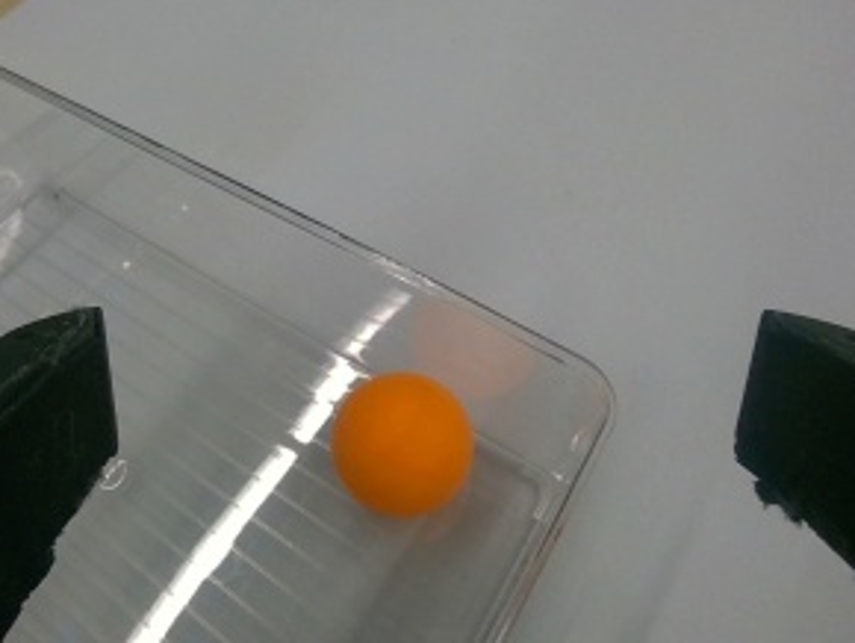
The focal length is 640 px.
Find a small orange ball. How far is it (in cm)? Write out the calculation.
Pixel: (402, 440)
Edges: (331, 445), (476, 445)
Apparent span = 476 - 331 = 145 px
Actual span ≈ 4.1 cm
Depth = focal length · actual span / apparent span = 640 · 4.1 / 145 = 18.1 cm
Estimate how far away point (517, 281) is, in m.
0.239
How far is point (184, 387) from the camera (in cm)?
23.1
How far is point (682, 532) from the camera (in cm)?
19.0
